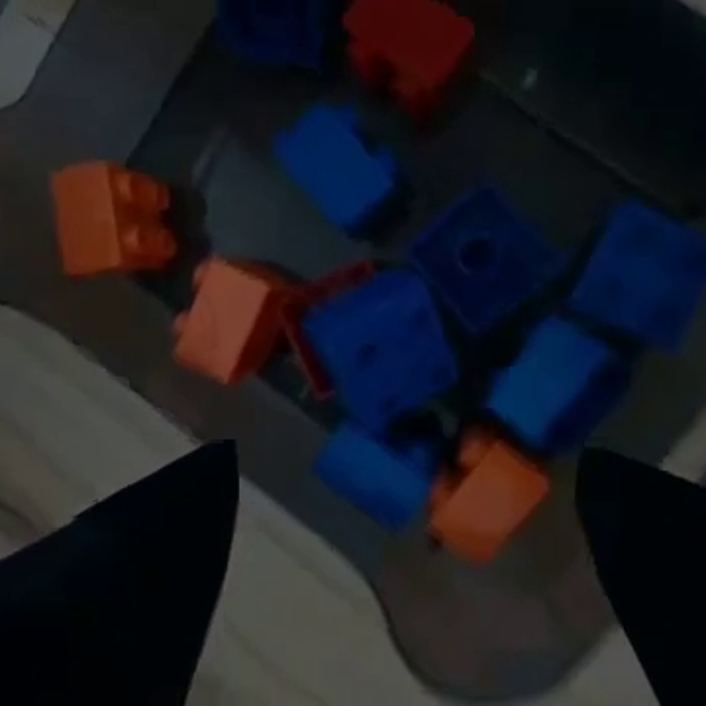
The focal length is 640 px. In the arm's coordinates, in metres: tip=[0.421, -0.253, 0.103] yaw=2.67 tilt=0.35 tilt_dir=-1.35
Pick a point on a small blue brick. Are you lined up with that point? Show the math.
Small blue brick: pixel (487, 261)
Spot straight below the gripper: (456, 392)
Gap right in the picture ≈ 0.009 m
Gap up in the picture ≈ 0.039 m
Picture right, in the arm's axes = (cos(yaw), sin(yaw)) = (cos(2.67), sin(2.67)) = (-0.891, 0.454)
Picture up, in the arm's axes = (-sin(yaw), cos(yaw)) = (-0.454, -0.891)
Move = gap right · picture right + gap up · picture up = 0.009 · (-0.891, 0.454) + 0.039 · (-0.454, -0.891) = (-0.026, -0.031) m
Goal = tip + move = (0.421, -0.253) + (-0.026, -0.031) = (0.395, -0.284) m
Distance to move = √((-0.026)² + (-0.031)²) = 0.040 m
Lined up (within 0.02 m)? 0.040 ≥ 0.02, so no
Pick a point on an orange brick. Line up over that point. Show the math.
Orange brick: pixel (110, 202)
Spot straight below the gripper: (456, 392)
Gap right in the picture ≈ -0.100 m
Gap up in the picture ≈ 0.057 m
Picture right, in the arm's axes = (cos(yaw), sin(yaw)) = (cos(2.67), sin(2.67)) = (-0.891, 0.454)
Picture up, in the arm's axes = (-sin(yaw), cos(yaw)) = (-0.454, -0.891)
Move = gap right · picture right + gap up · picture up = -0.100 · (-0.891, 0.454) + 0.057 · (-0.454, -0.891) = (0.063, -0.096) m
Goal = tip + move = (0.421, -0.253) + (0.063, -0.096) = (0.484, -0.349) m
Distance to move = √(0.063² + (-0.096)²) = 0.115 m
Lined up before moving (within 0.02 m)? 0.115 ≥ 0.02, so no
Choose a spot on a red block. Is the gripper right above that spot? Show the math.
Red block: pixel (412, 38)
Spot straight below the gripper: (456, 392)
Gap right in the picture ≈ -0.011 m
Gap up in the picture ≈ 0.098 m
Picture right, in the arm's axes = (cos(yaw), sin(yaw)) = (cos(2.67), sin(2.67)) = (-0.891, 0.454)
Picture up, in the arm's axes = (-sin(yaw), cos(yaw)) = (-0.454, -0.891)
Move = gap right · picture right + gap up · picture up = -0.011 · (-0.891, 0.454) + 0.098 · (-0.454, -0.891) = (-0.035, -0.092) m
Goal = tip + move = (0.421, -0.253) + (-0.035, -0.092) = (0.386, -0.345) m
Distance to move = √((-0.035)² + (-0.092)²) = 0.098 m
Lined up (within 0.02 m)? 0.098 ≥ 0.02, so no
